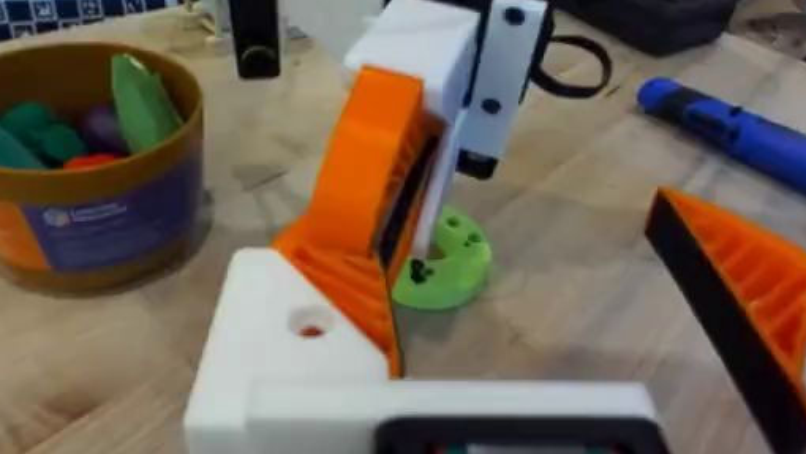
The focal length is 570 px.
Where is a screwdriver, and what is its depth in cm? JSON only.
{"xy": [748, 136], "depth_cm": 53.4}
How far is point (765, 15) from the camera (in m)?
1.328
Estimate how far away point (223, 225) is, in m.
0.396
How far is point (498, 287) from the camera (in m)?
0.385
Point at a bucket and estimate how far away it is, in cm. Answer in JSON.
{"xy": [62, 187], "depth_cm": 27.6}
